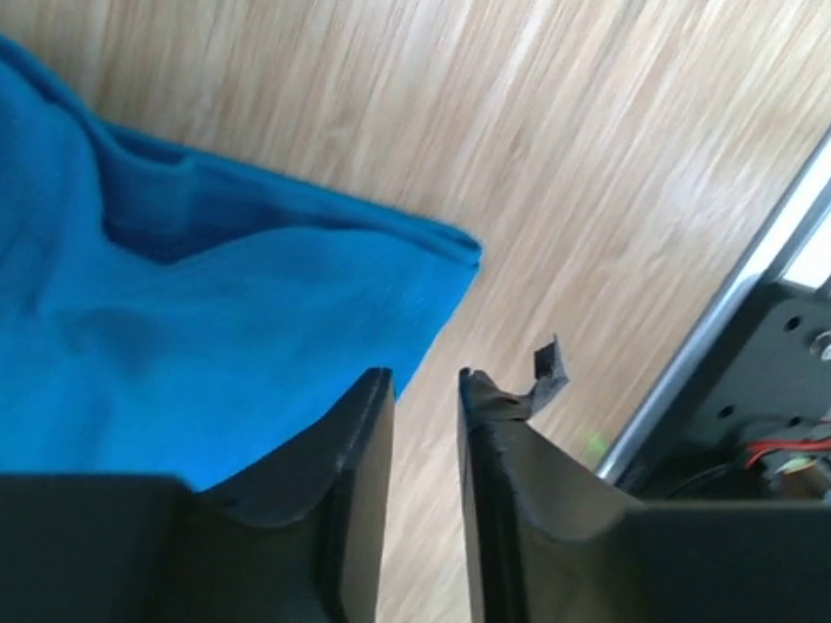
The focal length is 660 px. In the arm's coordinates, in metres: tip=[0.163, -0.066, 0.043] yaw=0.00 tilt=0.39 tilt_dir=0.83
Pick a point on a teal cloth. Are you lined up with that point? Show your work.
Teal cloth: pixel (125, 301)
Where the gripper would land: (392, 309)
Gap right in the picture ≈ -0.063 m
Gap up in the picture ≈ 0.015 m
Picture right, in the arm's axes = (cos(yaw), sin(yaw)) = (cos(0.00), sin(0.00)) = (1.000, 0.000)
Picture up, in the arm's axes = (-sin(yaw), cos(yaw)) = (0.000, 1.000)
Move = gap right × picture right + gap up × picture up = -0.063 × (1.000, 0.000) + 0.015 × (0.000, 1.000) = (-0.063, 0.015) m
Goal = tip + move = (0.163, -0.066) + (-0.063, 0.015) = (0.100, -0.051) m
Distance to move = √((-0.063)² + 0.015²) = 0.065 m
Lined up (within 0.02 m)? 0.065 ≥ 0.02, so no
